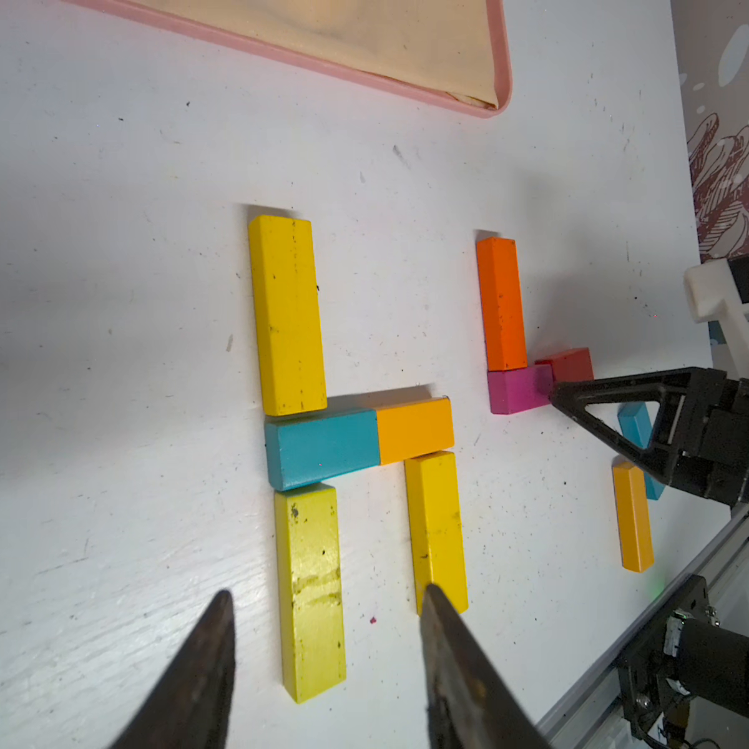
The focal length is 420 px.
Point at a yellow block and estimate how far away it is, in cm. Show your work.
Position in the image: (283, 287)
Edge pixels: (255, 317), (319, 311)
Size in the image = √((319 - 255)² + (317 - 311)²) = 64 px
Actual size ≈ 3.2 cm
Distance = focal length · actual size / size in the image = 420 · 3.2 / 64 = 21.0 cm
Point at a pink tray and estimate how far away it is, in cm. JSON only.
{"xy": [316, 63], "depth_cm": 22.9}
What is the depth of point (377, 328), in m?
0.252
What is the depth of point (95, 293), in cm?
17.1
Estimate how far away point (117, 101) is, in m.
0.181
